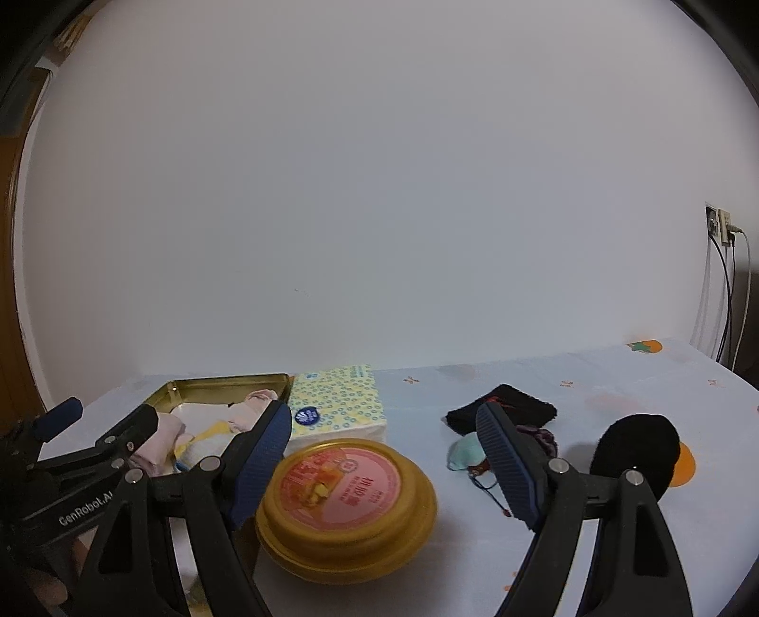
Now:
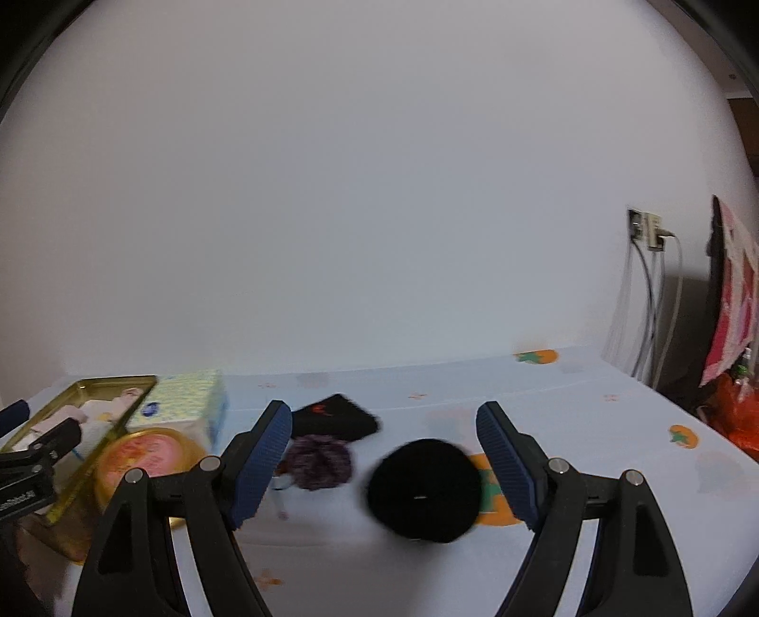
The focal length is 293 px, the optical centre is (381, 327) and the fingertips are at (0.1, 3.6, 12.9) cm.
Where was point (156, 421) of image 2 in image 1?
[325, 430]
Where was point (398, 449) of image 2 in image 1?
[609, 427]
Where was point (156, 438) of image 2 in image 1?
[348, 453]
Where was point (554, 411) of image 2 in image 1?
[678, 394]
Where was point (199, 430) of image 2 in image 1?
[384, 436]
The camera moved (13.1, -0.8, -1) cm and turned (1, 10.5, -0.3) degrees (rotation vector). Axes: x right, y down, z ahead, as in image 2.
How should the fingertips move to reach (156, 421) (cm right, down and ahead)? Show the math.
Same point in image 1: (325, 430)
Lens distortion: too large to triangulate
Estimated depth ≈ 20.1 cm
Right of the camera ≈ -21.0 cm
Down from the camera ≈ 8.7 cm
Offset = (right, down, depth) − fingertips = (-21.0, 8.7, 20.1) − (0.1, 3.6, 12.9) = (-21.1, 5.1, 7.2) cm
Between the fingers? no
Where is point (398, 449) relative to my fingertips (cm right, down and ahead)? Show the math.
Same point in image 1: (609, 427)
Lens distortion: too large to triangulate
Estimated depth ≈ 19.3 cm
Right of the camera ≈ 1.2 cm
Down from the camera ≈ 8.6 cm
Offset = (right, down, depth) − fingertips = (1.2, 8.6, 19.3) − (0.1, 3.6, 12.9) = (1.1, 5.0, 6.4) cm
Between the fingers? no
